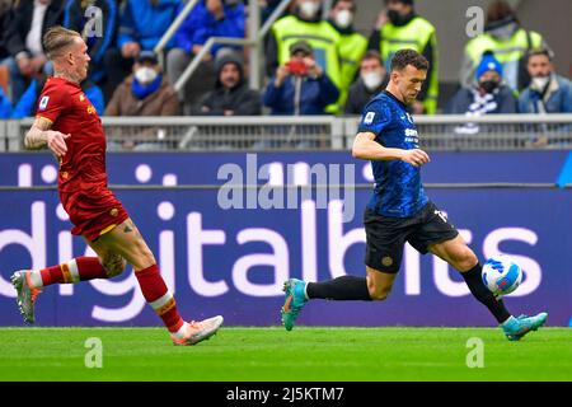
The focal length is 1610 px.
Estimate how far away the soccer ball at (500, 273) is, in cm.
1218.8
